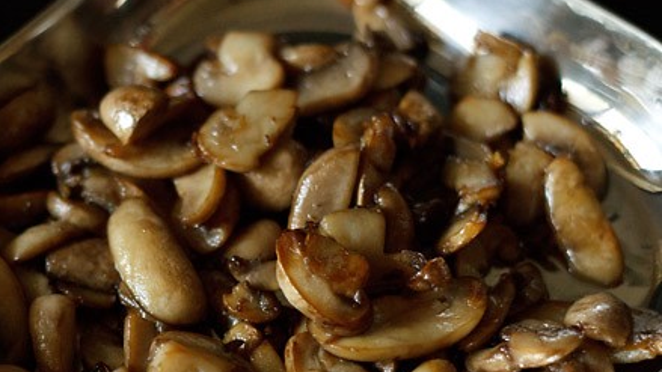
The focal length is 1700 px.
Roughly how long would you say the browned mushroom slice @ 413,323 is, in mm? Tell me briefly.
At full length, the browned mushroom slice @ 413,323 measures close to 35 millimetres.

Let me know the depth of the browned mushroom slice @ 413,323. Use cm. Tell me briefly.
The browned mushroom slice @ 413,323 lies at roughly 36.1 centimetres from the camera.

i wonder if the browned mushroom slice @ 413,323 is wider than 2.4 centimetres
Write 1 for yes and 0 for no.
0

